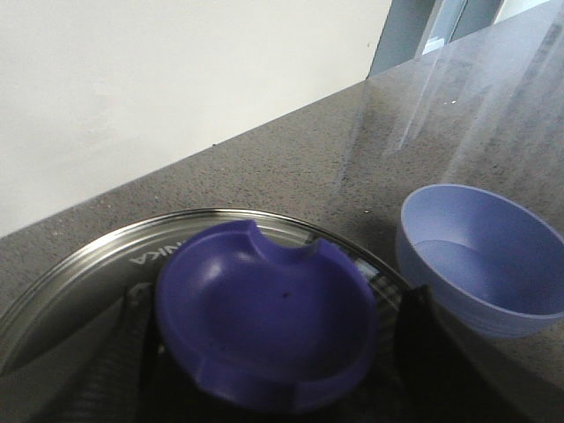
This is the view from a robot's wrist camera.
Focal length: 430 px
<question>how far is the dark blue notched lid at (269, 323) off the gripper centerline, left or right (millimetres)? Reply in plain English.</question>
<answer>The side-to-side move that centers the gripper on the dark blue notched lid at (269, 323) is 3 millimetres left.</answer>
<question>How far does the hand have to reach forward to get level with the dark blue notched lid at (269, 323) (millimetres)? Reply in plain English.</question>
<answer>In the pointing direction, the distance still to close between the jaws and the dark blue notched lid at (269, 323) is 7 millimetres.</answer>
